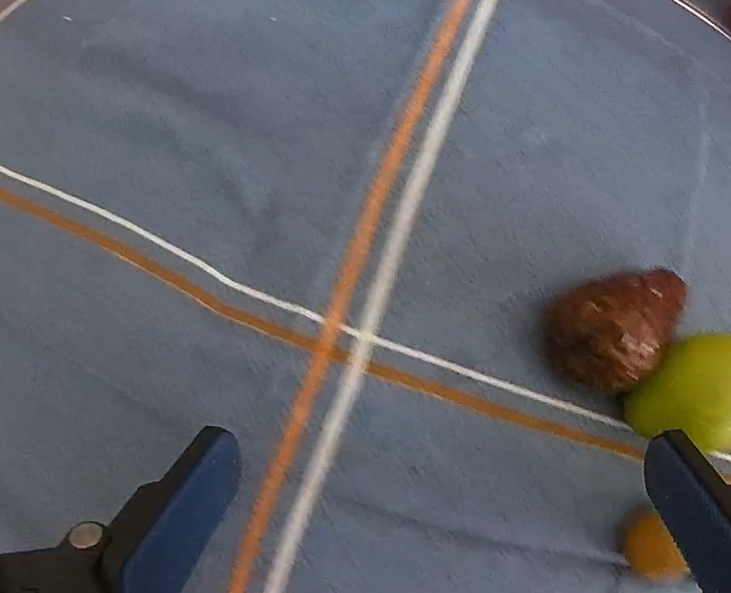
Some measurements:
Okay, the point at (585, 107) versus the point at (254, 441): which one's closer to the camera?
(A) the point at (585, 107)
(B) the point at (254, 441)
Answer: (B)
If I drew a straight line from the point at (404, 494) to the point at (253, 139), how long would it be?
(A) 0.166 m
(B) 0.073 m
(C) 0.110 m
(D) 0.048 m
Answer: (C)
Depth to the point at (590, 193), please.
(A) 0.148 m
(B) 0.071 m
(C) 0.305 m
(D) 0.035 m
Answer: (A)
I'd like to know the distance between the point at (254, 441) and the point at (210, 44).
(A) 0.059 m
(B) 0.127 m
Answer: (B)
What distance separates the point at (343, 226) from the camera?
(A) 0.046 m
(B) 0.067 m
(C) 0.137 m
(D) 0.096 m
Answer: (C)
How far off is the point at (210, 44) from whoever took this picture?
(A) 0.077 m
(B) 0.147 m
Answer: (B)
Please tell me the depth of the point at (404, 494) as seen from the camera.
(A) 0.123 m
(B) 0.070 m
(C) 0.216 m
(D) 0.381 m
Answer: (A)
